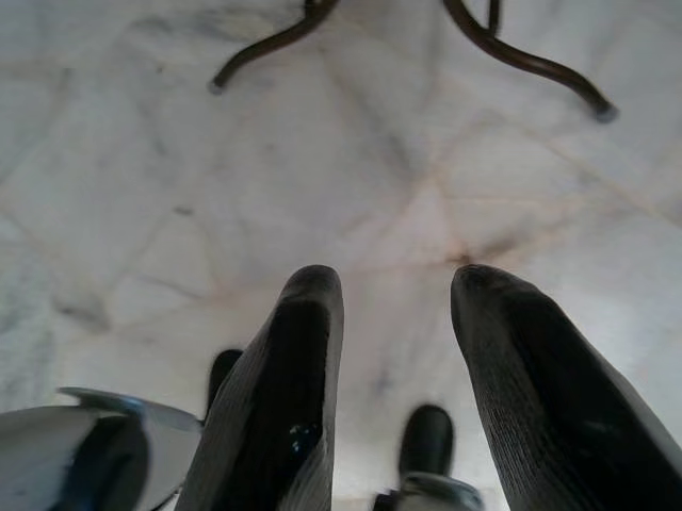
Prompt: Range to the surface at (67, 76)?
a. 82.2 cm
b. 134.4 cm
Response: a. 82.2 cm

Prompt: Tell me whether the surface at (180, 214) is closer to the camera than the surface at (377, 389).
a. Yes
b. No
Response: b. No

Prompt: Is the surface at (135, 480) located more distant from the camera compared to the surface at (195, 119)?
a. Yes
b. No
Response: b. No

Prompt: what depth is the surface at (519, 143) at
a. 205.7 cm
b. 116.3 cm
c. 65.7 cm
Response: c. 65.7 cm

